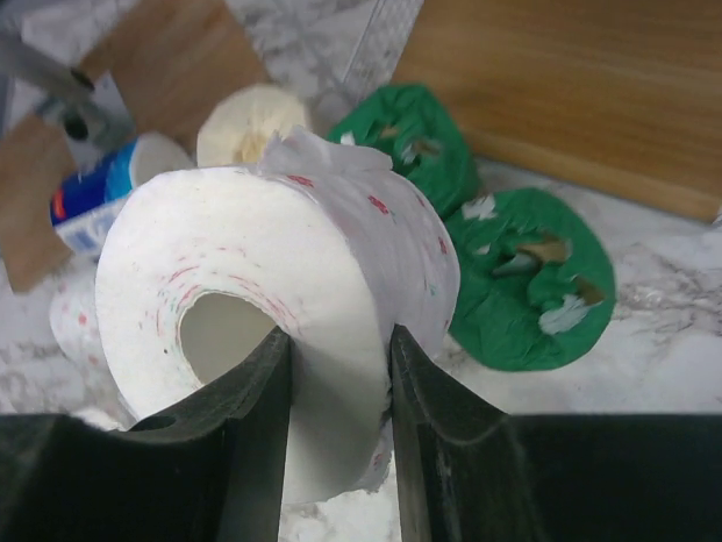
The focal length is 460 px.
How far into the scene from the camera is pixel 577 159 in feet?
1.208

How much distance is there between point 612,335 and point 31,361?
0.669m

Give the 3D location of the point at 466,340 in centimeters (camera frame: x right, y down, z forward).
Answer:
(6.6, 4.3, 28.4)

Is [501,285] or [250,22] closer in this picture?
[501,285]

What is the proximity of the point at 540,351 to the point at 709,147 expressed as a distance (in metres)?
0.222

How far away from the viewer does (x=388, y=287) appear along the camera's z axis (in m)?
0.135

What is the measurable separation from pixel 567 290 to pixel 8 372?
2.264ft

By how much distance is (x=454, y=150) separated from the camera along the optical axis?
11.59 inches

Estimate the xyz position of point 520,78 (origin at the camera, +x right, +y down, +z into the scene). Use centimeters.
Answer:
(13.7, -16.6, 39.2)

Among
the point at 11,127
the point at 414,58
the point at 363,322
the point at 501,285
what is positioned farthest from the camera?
the point at 11,127

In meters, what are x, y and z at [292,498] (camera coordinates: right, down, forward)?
(-0.022, 0.074, 0.147)

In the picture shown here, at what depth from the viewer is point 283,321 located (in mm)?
132

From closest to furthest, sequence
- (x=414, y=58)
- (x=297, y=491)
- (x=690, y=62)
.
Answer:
(x=297, y=491) < (x=690, y=62) < (x=414, y=58)

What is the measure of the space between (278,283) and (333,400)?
0.124 feet

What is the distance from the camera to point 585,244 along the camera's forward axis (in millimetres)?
255

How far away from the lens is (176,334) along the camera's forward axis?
0.482 feet

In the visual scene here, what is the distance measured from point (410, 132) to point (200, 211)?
196 millimetres

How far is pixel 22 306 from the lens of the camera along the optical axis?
1.978 ft

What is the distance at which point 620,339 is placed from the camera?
0.354 m

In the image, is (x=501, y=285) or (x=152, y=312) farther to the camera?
(x=501, y=285)

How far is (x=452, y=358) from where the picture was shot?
0.397m

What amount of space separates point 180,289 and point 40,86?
481 mm

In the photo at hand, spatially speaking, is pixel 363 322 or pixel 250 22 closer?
pixel 363 322
